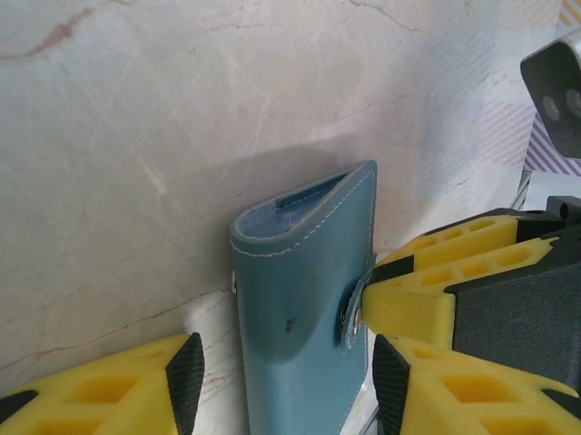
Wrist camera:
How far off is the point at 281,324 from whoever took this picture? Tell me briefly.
Estimated at 8.6 centimeters.
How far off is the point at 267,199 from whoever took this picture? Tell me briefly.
Estimated at 10.3 centimeters.
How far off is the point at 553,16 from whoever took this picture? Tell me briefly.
Estimated at 32.4 centimeters.
